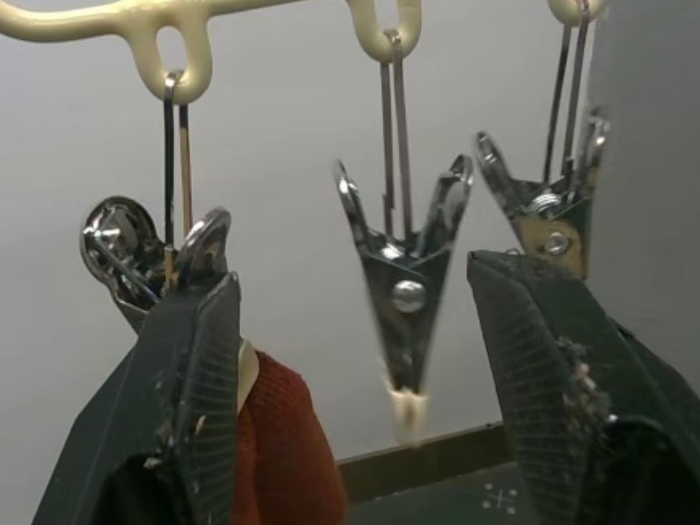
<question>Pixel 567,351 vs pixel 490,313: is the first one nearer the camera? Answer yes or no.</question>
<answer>yes</answer>
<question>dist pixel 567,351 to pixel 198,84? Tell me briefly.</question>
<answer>Around 0.083 m.</answer>
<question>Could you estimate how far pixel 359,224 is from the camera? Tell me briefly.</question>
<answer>0.153 m, roughly.</answer>
